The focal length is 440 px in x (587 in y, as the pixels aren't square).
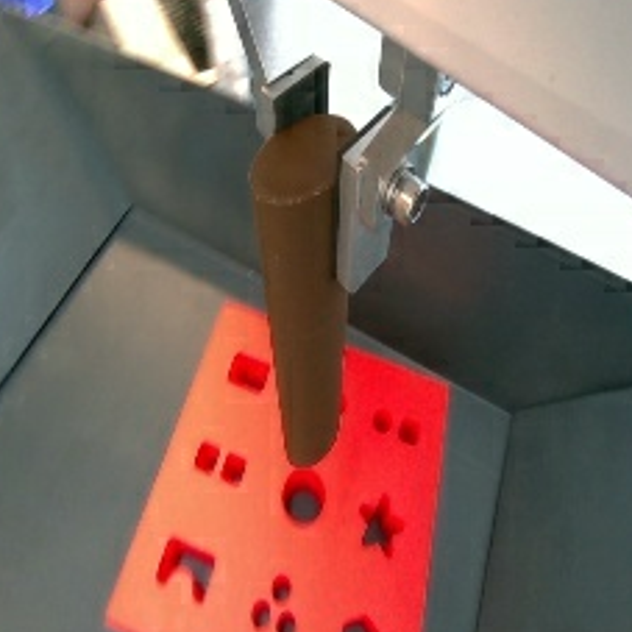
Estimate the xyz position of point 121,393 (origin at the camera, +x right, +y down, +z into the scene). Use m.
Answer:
(-0.203, 0.061, 0.447)

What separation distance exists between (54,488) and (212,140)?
0.983 feet

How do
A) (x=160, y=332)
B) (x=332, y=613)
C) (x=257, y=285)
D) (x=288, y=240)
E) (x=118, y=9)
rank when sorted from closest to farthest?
1. (x=288, y=240)
2. (x=332, y=613)
3. (x=160, y=332)
4. (x=257, y=285)
5. (x=118, y=9)

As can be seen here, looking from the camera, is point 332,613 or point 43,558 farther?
point 43,558

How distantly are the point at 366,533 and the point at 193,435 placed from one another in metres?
0.164

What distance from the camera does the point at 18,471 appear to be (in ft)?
1.339

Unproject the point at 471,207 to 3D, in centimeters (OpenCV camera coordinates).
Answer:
(13.4, -7.0, 37.5)

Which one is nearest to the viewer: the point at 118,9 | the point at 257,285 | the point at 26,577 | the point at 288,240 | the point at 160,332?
the point at 288,240

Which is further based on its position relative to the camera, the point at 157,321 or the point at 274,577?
the point at 157,321

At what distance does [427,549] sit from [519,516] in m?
0.104

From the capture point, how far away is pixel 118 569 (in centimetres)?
37.9

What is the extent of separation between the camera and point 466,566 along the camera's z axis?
0.396 meters

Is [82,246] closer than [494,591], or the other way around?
[494,591]

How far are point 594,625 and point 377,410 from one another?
19.7cm

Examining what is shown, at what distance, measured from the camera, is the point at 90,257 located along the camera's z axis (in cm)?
50.9

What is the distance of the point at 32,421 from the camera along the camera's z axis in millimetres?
429

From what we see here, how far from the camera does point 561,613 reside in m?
0.334

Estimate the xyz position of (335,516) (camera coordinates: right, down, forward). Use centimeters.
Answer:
(1.6, 12.5, 36.0)

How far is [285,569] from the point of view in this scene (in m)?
0.341

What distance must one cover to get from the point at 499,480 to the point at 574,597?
10.7cm

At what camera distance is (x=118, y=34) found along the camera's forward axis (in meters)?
0.939

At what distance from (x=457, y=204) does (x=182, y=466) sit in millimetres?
292

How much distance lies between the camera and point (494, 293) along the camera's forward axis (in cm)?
40.4
